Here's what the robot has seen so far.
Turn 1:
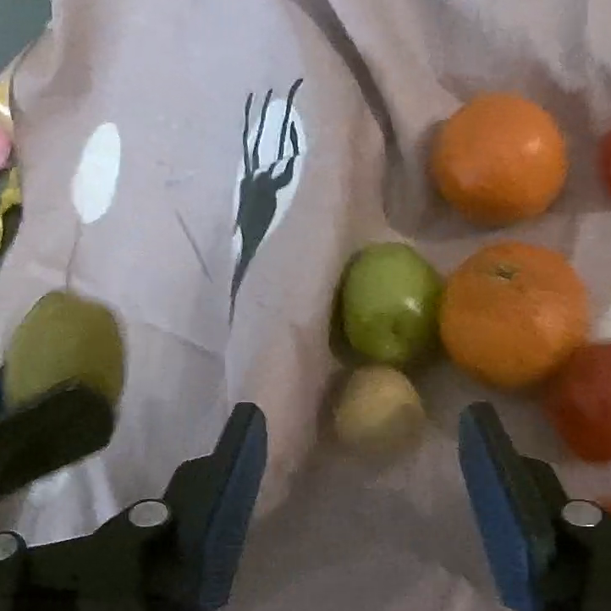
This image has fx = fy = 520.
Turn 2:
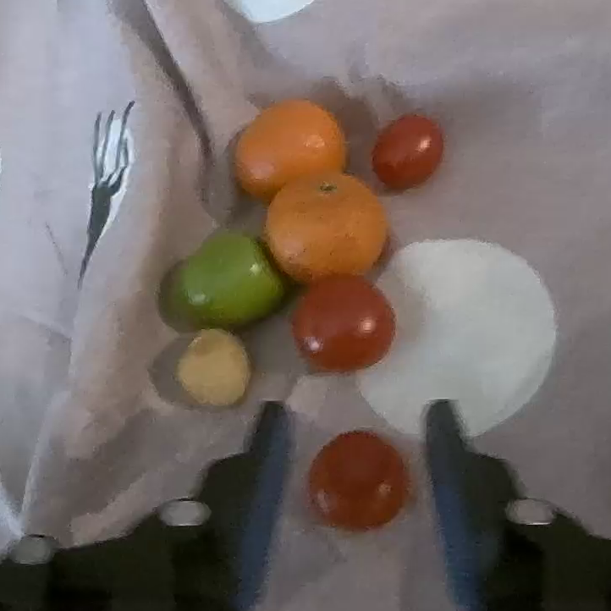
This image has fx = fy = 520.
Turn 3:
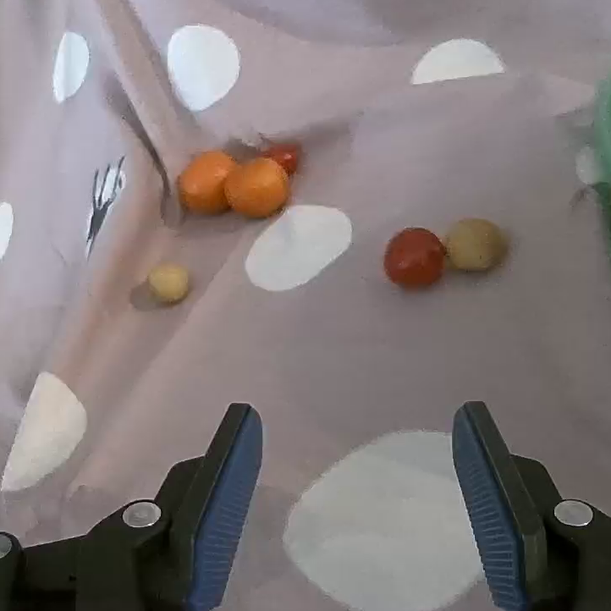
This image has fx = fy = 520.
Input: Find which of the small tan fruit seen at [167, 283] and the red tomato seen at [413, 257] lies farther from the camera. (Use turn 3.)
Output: the small tan fruit
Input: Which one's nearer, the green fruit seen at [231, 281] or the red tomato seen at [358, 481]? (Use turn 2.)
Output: the red tomato
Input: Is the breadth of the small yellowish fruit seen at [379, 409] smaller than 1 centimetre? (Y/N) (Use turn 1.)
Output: N
